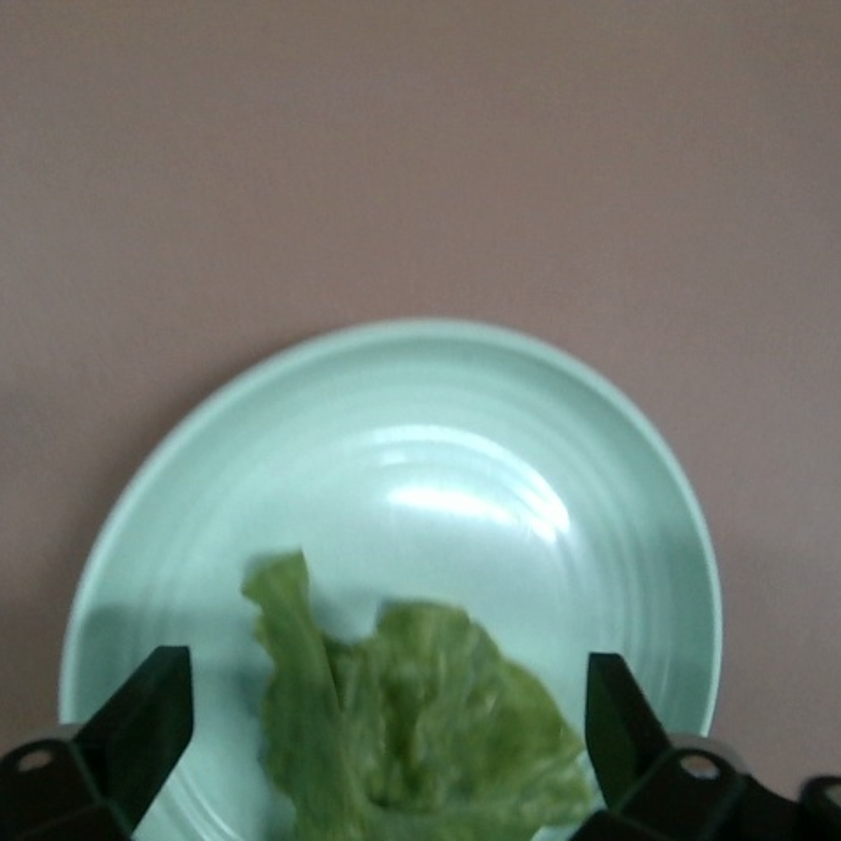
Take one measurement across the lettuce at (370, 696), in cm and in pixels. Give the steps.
Actual size ≈ 8.4 cm
Endpoints: (263, 696), (551, 696)
Size in pixels = 551 − 263 = 288 px
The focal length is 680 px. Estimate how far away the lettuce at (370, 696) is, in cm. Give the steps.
Distance = focal length × actual size ÷ size in pixels = 680 × 8.4 ÷ 288 = 19.8 cm
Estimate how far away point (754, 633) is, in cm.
25.2
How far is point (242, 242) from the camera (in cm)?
19.5
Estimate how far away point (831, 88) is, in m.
0.265
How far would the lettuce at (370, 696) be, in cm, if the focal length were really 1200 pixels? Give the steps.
Distance = focal length × actual size ÷ size in pixels = 1200 × 8.4 ÷ 288 = 35.0 cm
